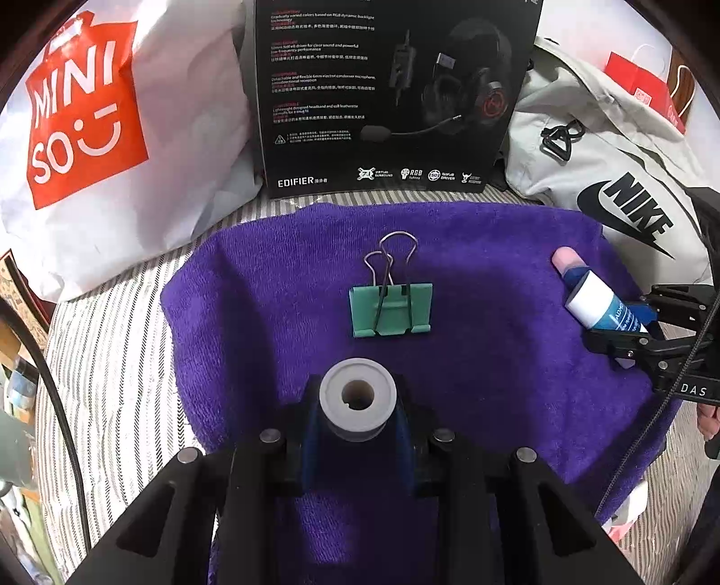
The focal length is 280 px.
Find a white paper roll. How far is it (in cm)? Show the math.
Position in the image: (358, 393)
Endpoints: (324, 414), (394, 383)
Apparent span = √((394 - 324)² + (414 - 383)²) = 77 px
Physical span ≈ 2.8 cm
Distance from the camera = focal length · physical span / apparent span = 280 · 2.8 / 77 = 10.2 cm
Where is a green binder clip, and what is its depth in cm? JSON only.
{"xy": [388, 309], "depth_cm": 13.7}
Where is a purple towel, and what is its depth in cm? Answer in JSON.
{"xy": [256, 309], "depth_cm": 13.8}
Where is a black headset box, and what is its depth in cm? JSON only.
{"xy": [376, 94], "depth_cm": 14.8}
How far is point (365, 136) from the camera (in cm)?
17.6
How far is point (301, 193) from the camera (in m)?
0.21
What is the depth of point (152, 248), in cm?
14.4
